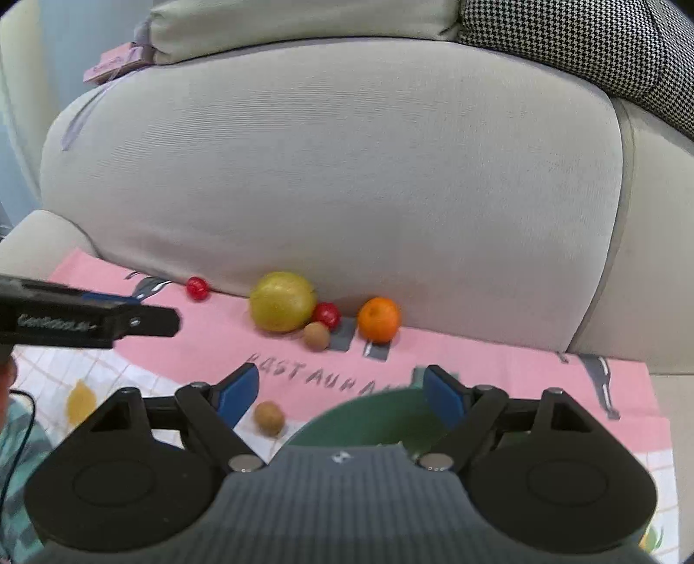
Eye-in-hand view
How much distance separates the camera from the spot at (176,96)? [cm] -> Approximately 30.8 centimetres.
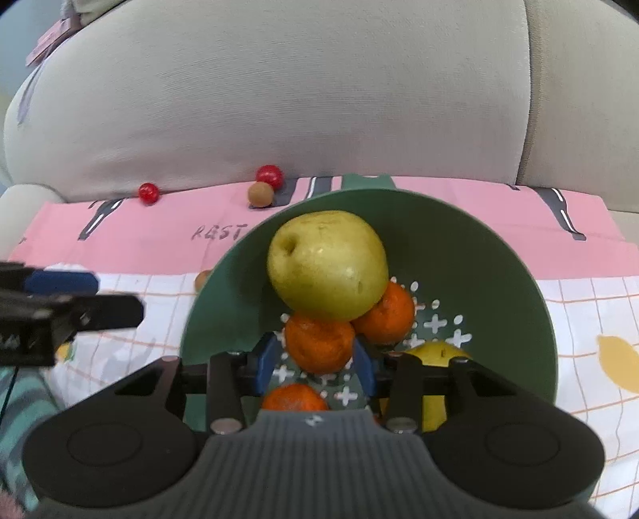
How much distance separates the camera from the spot at (464,110)? [cm] -> Approximately 24.4 centimetres.
